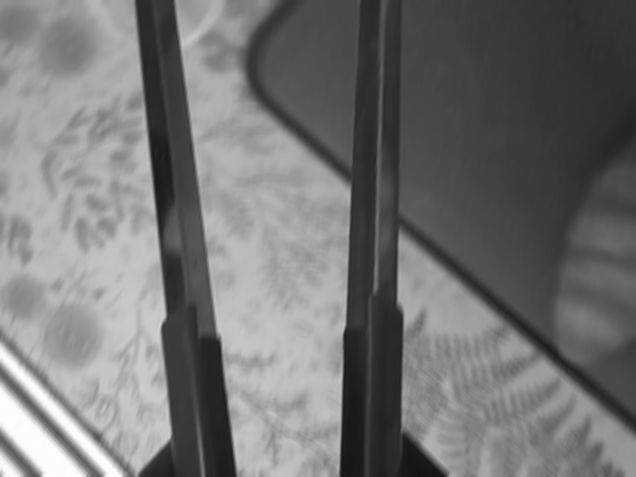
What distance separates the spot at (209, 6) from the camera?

~343 mm

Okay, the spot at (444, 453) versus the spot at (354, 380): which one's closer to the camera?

the spot at (354, 380)

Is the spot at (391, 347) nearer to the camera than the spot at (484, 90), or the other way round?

the spot at (391, 347)

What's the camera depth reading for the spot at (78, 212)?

~339 mm

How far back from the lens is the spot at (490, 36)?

~324 mm

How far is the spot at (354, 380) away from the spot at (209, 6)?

~315 mm

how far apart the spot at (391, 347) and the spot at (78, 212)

~302 mm

